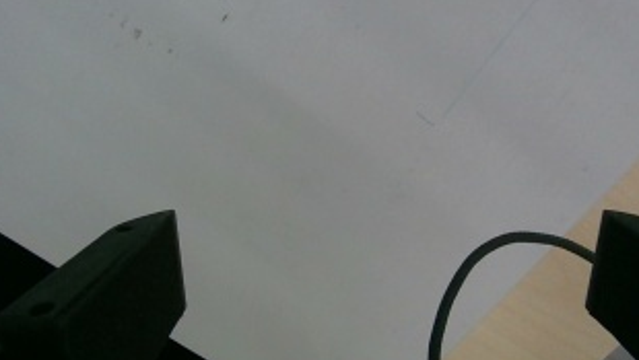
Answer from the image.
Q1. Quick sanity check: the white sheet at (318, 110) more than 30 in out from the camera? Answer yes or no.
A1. no

